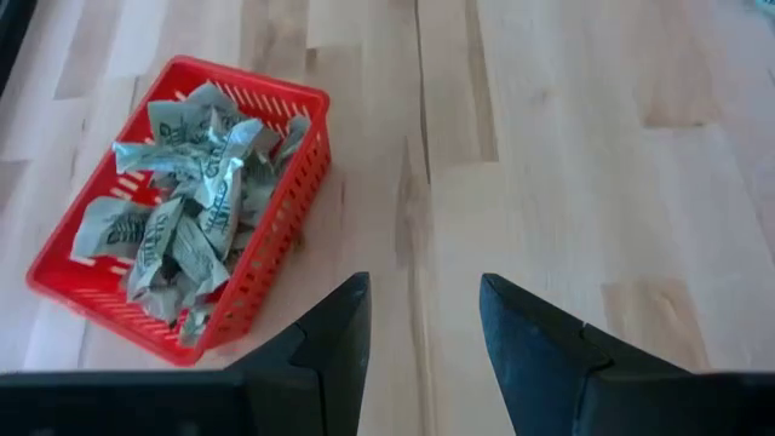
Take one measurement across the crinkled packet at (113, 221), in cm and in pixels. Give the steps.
Physical size ≈ 3.1 cm
Opposite edges: (102, 255), (121, 200)
Size in pixels = √((121 − 102)² + (255 − 200)²) = 58 px
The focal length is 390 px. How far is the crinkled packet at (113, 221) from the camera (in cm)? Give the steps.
Distance from the camera = focal length × physical size / size in pixels = 390 × 3.1 / 58 = 20.8 cm
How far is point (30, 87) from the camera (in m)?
0.327
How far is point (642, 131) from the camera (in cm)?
23.4
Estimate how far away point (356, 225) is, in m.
0.242
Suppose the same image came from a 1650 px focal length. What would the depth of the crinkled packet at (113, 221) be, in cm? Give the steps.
Distance from the camera = focal length × physical size / size in pixels = 1650 × 3.1 / 58 = 88.2 cm
